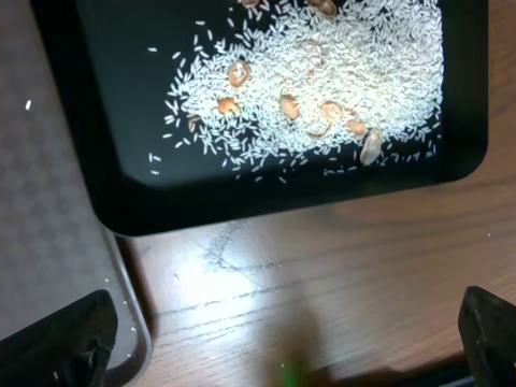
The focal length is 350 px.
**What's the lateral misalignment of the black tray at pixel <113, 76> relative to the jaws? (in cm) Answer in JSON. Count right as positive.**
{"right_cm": -11.8}

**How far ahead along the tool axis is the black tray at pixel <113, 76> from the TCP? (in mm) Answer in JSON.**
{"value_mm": 181}

